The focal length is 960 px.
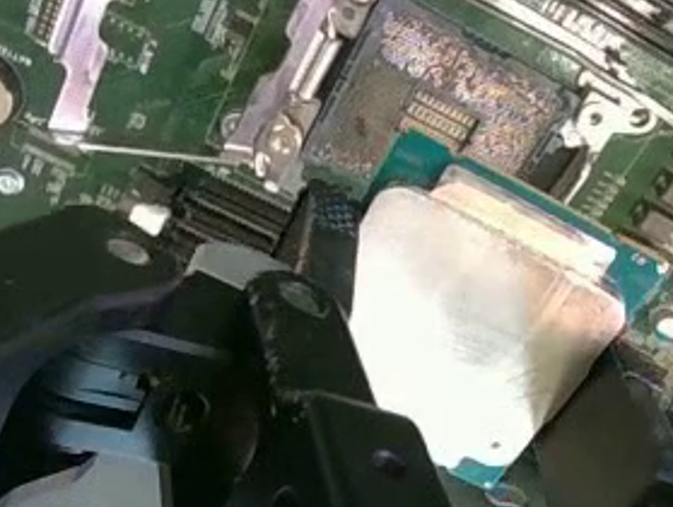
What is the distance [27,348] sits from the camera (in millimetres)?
86

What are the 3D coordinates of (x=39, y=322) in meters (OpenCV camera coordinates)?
(-0.027, 0.006, 0.088)

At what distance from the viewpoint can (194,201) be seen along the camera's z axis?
0.911 feet

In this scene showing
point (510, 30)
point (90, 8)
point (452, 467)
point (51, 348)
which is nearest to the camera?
point (51, 348)

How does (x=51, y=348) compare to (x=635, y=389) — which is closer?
(x=51, y=348)

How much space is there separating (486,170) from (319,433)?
0.206 ft

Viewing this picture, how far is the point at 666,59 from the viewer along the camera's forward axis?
0.813 ft

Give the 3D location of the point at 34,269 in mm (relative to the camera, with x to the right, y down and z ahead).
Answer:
(-29, 2, 95)

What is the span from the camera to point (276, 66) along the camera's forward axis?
0.260 metres

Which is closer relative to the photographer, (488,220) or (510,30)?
(488,220)

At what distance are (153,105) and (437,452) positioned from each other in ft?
0.491

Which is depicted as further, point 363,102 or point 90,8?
point 363,102

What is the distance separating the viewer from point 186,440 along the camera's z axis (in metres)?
0.107

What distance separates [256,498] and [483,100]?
0.181 meters

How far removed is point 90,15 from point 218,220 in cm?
8.4

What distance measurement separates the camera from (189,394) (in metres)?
0.106

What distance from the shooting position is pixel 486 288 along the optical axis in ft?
0.458

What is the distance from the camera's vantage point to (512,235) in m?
0.137

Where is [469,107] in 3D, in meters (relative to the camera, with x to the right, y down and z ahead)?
(0.035, -0.038, 0.256)

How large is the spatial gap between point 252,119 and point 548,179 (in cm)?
8.3

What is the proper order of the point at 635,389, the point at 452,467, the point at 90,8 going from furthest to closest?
the point at 90,8 > the point at 452,467 > the point at 635,389

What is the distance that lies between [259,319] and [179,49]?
0.170 m

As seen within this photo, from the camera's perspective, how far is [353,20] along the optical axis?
0.810ft
